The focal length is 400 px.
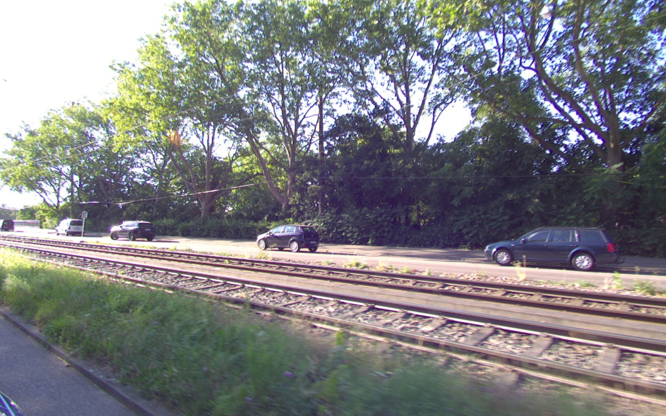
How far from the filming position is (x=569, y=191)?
19.9 metres

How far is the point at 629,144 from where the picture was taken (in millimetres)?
19564

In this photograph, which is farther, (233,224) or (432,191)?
(233,224)

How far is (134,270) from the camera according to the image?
38.0ft

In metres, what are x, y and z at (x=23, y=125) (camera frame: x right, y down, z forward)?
(-42.45, -11.00, 53.63)

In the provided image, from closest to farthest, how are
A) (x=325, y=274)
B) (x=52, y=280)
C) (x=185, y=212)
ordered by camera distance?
(x=52, y=280)
(x=325, y=274)
(x=185, y=212)

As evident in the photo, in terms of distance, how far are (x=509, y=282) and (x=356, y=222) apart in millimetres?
16882

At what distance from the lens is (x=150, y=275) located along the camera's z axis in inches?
423

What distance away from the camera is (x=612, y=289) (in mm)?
7977

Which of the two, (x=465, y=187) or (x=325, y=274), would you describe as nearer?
(x=325, y=274)

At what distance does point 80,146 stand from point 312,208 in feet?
114

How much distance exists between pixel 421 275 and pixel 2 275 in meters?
9.46

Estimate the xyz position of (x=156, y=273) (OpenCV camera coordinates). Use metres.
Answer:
(-4.94, 1.79, 10.95)

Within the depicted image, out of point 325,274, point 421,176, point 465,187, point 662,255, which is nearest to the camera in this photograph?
point 325,274

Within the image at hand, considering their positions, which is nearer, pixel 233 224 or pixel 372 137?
pixel 372 137

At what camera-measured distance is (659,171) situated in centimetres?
1580

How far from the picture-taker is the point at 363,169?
23.7 meters

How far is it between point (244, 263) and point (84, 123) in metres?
46.0

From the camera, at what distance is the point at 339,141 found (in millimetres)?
28074

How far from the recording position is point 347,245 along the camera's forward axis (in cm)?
2612

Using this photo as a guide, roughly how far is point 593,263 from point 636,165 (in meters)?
8.27

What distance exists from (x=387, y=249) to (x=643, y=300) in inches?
646

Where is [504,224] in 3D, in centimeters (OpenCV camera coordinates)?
(863, 79, 2019)
